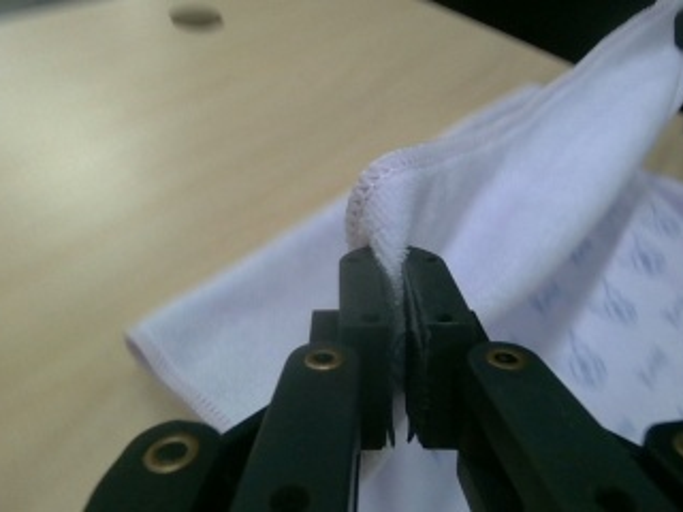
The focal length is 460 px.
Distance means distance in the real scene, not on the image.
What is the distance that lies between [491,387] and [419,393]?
0.79 inches

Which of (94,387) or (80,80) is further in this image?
(80,80)

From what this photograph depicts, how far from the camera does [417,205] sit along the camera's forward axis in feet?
0.44

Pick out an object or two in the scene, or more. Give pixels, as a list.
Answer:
- white towel (534, 225)

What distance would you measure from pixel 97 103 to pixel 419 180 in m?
0.30

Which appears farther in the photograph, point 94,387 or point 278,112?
point 278,112

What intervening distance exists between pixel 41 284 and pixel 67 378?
0.06 m

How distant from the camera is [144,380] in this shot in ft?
0.68

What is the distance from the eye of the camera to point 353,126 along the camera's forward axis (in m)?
0.36

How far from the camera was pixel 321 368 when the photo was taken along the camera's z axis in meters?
0.07

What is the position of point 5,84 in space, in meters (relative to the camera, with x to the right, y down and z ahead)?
(-0.247, -0.126, 0.336)

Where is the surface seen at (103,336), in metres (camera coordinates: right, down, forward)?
(-0.113, 0.038, 0.220)

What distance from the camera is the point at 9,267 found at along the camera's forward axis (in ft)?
0.78

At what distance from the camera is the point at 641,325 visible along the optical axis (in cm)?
26.2

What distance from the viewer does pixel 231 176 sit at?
0.994ft

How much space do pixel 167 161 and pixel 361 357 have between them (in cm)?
26.6

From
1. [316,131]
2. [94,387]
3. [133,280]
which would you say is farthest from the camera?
[316,131]

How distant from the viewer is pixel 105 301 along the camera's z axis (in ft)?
0.76
